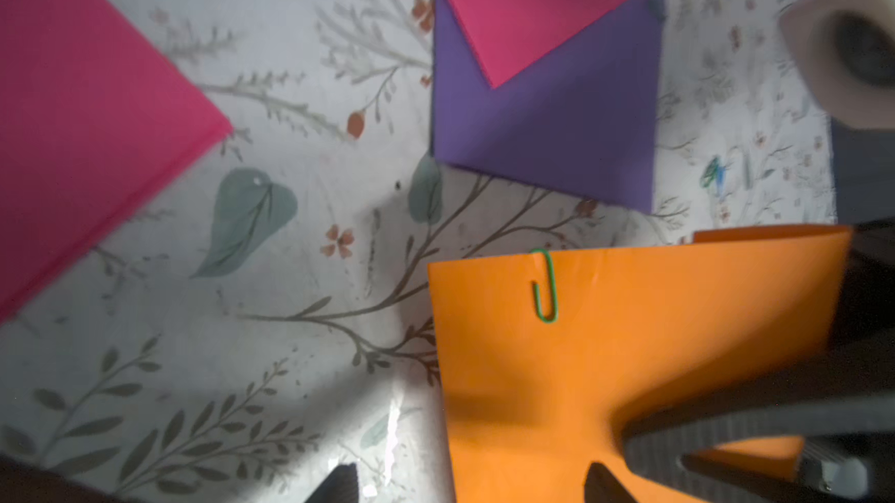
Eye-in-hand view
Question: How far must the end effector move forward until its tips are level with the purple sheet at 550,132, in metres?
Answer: 0.11 m

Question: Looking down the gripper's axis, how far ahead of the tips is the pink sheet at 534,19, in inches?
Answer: 5 in

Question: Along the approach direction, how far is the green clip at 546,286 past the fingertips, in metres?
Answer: 0.02 m

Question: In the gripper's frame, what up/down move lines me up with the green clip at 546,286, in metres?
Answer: 0.04 m up

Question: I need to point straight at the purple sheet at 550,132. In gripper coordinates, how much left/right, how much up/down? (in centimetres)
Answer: 4 cm to the right, 7 cm up

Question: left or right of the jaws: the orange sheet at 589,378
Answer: right

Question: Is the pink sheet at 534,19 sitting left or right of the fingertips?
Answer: right

